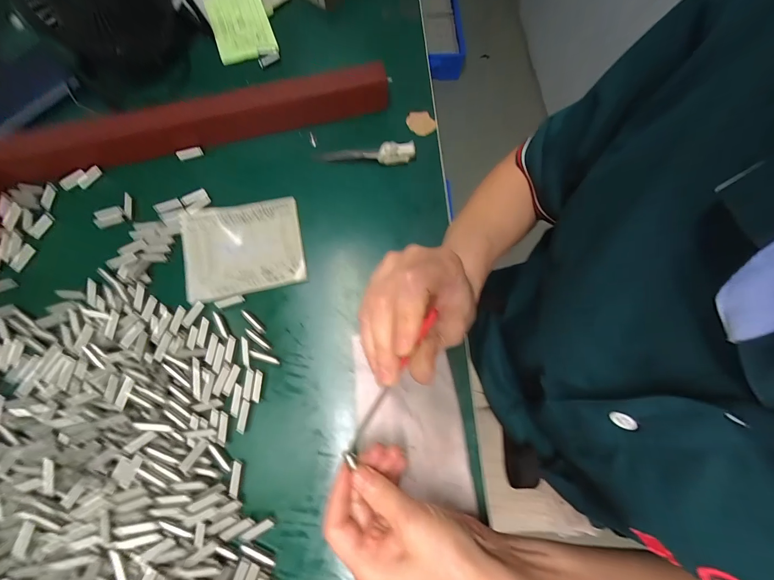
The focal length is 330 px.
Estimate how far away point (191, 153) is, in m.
0.331
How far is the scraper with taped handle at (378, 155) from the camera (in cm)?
33.6
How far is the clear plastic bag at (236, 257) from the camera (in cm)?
31.3
